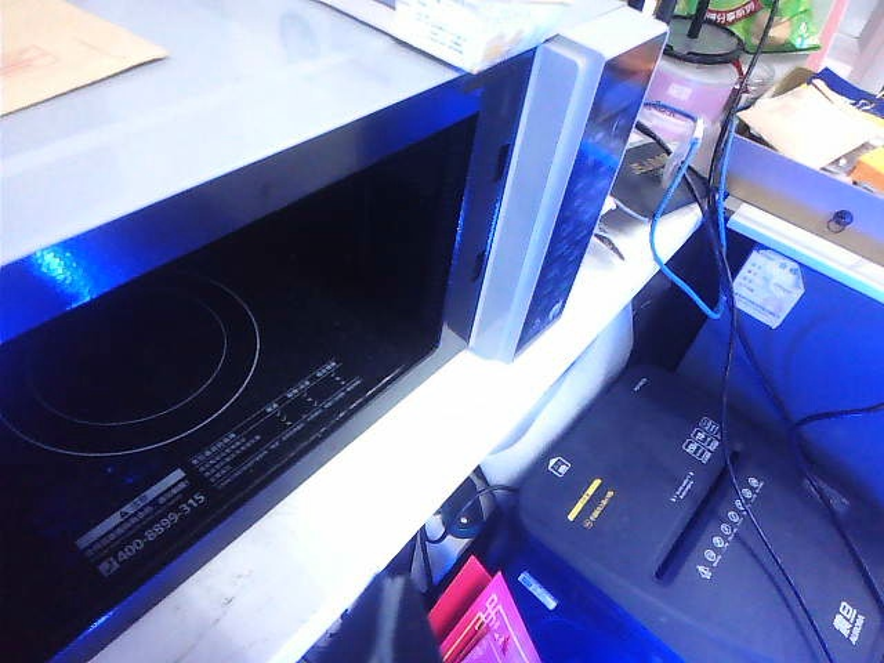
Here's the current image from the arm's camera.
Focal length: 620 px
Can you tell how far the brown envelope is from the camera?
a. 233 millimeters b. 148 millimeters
a. 233 millimeters
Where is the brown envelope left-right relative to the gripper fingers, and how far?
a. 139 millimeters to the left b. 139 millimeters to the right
a. 139 millimeters to the left
